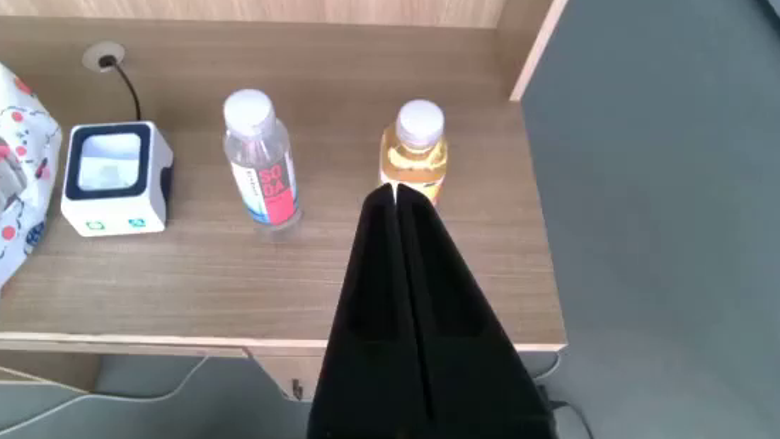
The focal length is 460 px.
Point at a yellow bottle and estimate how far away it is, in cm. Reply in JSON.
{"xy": [415, 152], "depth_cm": 39.3}
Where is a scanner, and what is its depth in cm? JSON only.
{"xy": [112, 183], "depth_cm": 50.1}
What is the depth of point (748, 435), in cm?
115.2
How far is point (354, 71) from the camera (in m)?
0.67
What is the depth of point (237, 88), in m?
0.65
